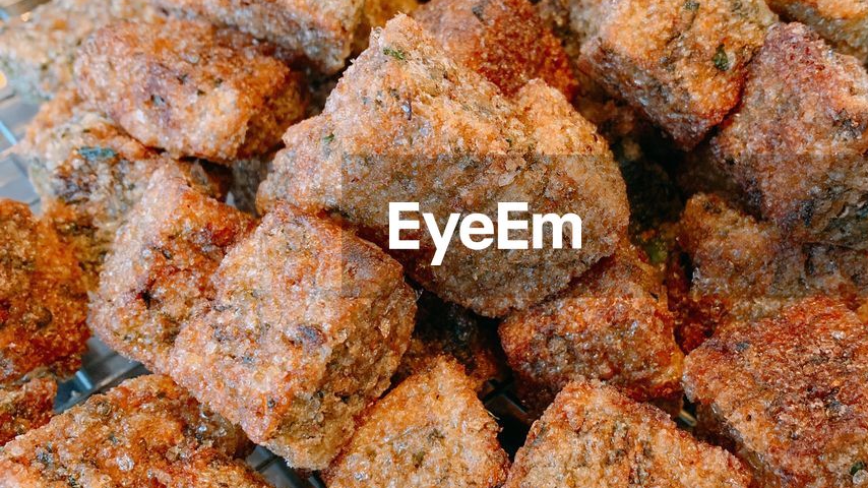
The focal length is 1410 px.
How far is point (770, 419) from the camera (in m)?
0.26
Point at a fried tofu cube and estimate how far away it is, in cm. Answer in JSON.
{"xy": [453, 168], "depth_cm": 25.8}
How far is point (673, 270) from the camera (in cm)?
30.0
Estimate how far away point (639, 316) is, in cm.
27.1
